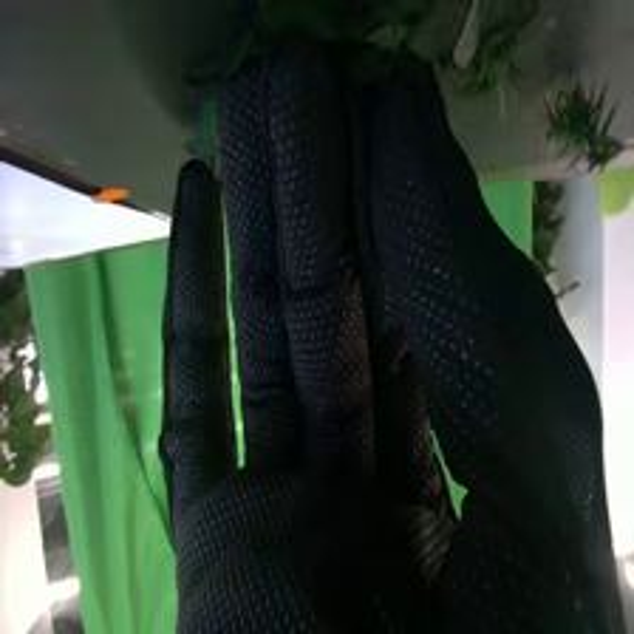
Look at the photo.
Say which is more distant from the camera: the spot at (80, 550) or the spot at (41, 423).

The spot at (41, 423)

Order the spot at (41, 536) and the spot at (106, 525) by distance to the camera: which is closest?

The spot at (106, 525)

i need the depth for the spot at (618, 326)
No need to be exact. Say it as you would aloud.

Eight feet

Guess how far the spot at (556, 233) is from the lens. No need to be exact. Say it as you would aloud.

Nine feet

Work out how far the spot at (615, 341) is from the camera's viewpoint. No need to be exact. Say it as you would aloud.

Eight feet

